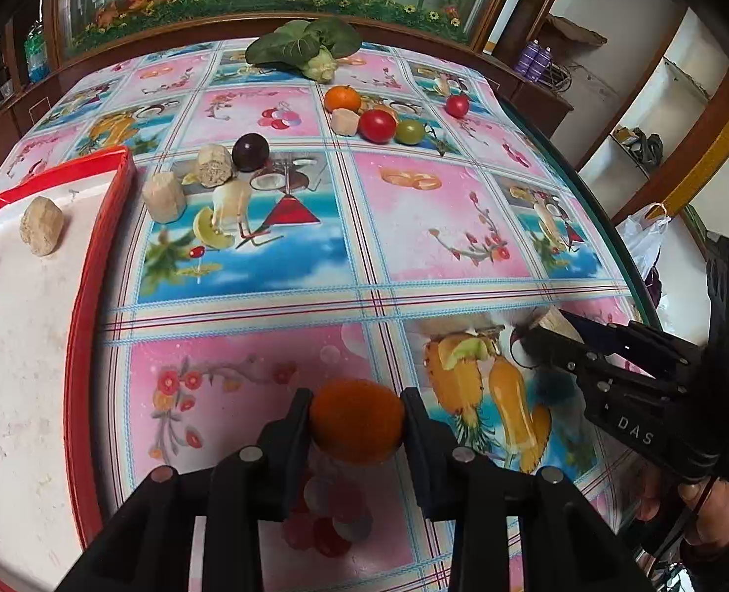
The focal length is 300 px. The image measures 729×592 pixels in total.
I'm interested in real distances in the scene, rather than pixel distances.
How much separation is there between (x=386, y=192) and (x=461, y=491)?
19.2 centimetres

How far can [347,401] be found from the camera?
9.2cm

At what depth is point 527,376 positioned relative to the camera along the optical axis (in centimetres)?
16.2

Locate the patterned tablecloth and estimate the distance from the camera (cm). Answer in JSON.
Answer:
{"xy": [434, 224], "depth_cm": 20.4}

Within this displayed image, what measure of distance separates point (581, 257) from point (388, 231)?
0.695 feet

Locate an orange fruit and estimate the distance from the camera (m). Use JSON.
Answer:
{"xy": [356, 420], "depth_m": 0.088}

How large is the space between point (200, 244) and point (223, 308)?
0.147 feet

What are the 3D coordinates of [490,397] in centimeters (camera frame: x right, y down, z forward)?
(6.9, 5.4, 14.9)

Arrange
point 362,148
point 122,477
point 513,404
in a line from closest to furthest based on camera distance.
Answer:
point 122,477 < point 513,404 < point 362,148

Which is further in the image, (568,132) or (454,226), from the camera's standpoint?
(568,132)

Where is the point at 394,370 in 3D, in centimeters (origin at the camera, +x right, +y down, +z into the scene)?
(1.5, 3.6, 14.4)

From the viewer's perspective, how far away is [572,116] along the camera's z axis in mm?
1080

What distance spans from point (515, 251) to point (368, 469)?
0.621 feet

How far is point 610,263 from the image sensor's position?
0.877 feet

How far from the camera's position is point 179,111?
0.221 metres

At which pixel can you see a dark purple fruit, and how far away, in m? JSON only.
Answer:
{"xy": [250, 152], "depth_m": 0.175}

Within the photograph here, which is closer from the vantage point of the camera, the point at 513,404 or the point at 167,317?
the point at 167,317

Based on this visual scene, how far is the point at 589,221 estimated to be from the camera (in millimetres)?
300

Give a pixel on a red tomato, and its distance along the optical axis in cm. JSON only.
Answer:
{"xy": [377, 124], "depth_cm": 22.1}

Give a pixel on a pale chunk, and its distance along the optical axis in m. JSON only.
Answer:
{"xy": [345, 121], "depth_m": 0.223}

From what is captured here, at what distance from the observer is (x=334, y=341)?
0.474ft

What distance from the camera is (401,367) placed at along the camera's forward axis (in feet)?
0.478

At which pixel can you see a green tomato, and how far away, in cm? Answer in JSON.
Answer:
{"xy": [410, 131], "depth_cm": 23.8}
